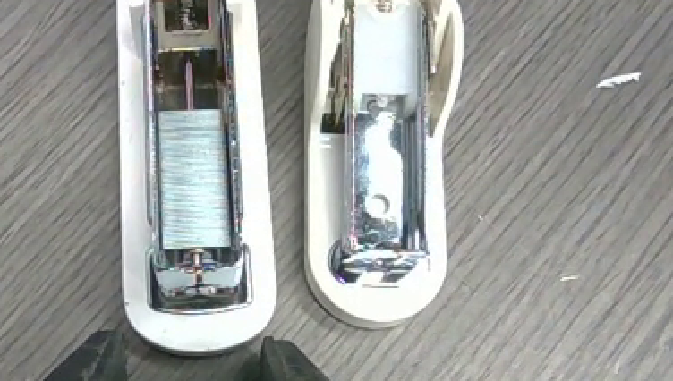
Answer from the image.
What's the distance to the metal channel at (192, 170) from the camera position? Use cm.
13.7
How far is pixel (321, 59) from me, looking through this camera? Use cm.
15.4
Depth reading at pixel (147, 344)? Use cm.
14.8
